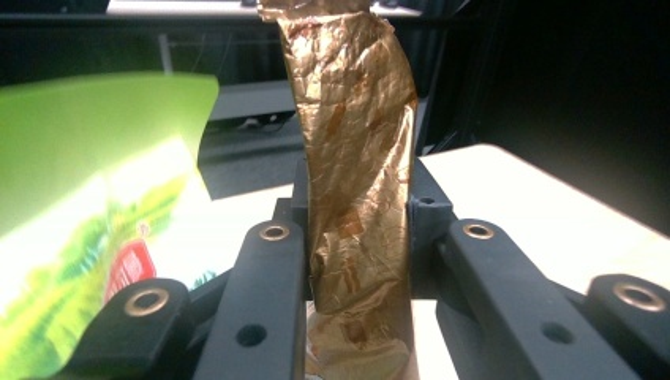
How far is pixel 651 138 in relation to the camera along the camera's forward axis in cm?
82.1

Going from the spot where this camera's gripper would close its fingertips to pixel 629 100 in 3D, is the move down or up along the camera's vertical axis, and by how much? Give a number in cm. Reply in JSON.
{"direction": "up", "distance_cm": 22.1}

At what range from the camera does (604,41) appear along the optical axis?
0.896m

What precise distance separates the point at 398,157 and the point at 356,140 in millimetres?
11

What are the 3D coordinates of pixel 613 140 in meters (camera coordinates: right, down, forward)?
(0.735, -0.132, 0.897)

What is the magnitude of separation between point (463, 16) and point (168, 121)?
1.273 meters

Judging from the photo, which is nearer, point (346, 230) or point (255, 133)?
point (346, 230)

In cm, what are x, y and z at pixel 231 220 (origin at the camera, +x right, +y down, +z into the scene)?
(-10.8, 3.2, 35.8)

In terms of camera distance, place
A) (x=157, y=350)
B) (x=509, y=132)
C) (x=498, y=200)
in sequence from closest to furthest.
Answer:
(x=157, y=350) < (x=498, y=200) < (x=509, y=132)

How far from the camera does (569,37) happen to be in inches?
38.39

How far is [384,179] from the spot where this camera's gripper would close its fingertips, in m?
0.025

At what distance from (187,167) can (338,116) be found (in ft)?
0.356

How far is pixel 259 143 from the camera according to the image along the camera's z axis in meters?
1.899

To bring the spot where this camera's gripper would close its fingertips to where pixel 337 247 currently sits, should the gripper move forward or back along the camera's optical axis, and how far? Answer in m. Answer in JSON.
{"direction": "back", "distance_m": 0.025}

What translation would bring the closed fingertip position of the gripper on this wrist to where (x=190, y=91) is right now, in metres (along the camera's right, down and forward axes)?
(-0.069, -0.040, 0.045)

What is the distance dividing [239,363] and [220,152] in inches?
72.29

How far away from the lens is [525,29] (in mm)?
1095

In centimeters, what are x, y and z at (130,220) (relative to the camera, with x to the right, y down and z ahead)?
(-8.0, 1.2, 13.3)

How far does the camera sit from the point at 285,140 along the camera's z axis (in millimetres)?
1945

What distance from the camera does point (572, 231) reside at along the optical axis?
0.380 m

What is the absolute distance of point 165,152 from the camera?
0.509 feet

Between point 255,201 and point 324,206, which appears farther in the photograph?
point 255,201

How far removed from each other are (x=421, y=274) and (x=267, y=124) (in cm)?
203.1

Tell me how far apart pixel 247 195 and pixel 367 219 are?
1.085 ft

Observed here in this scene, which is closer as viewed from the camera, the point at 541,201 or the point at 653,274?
the point at 653,274

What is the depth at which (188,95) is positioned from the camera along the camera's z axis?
0.154m

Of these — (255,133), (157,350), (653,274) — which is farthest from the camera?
(255,133)
